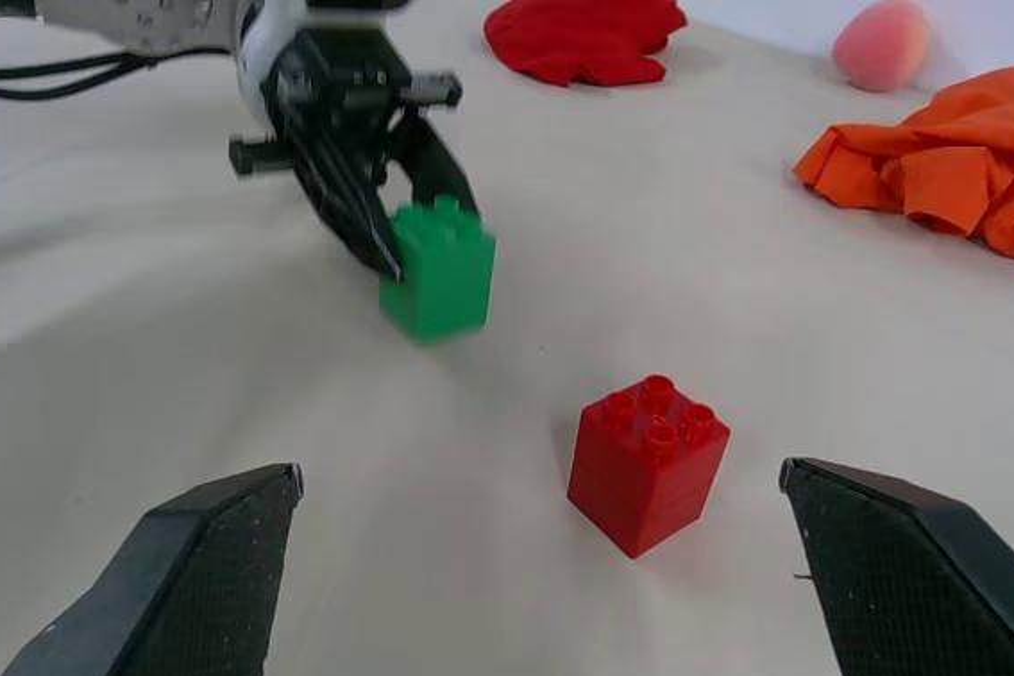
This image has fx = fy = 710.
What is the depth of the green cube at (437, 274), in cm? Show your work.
Real span ≈ 5.5 cm
Edges: (430, 338), (446, 197)
Apparent span = sqrt((446 - 430)^2 + (338 - 197)^2) = 142 px
Distance = focal length * real span / apparent span = 710 * 5.5 / 142 = 27.5 cm
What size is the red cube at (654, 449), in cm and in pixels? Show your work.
Real span ≈ 4.8 cm
Edges: (590, 517), (698, 403)
Apparent span = sqrt((698 - 590)^2 + (517 - 403)^2) = 157 px
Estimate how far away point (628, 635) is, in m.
0.19
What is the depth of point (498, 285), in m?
0.33
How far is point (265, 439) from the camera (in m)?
0.24
